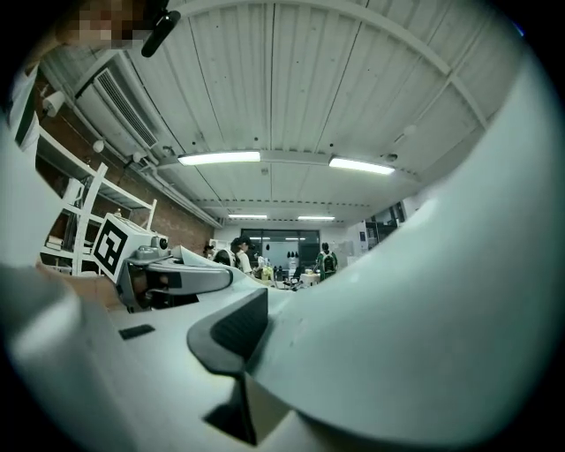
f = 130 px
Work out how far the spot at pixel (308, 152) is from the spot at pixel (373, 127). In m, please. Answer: Around 1.08 m.
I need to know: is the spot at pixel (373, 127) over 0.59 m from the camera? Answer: Yes.
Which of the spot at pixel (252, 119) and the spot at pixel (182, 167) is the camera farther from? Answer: The spot at pixel (182, 167).
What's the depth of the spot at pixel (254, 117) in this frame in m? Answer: Around 1.44 m.
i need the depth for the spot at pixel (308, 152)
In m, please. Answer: Around 2.05 m.
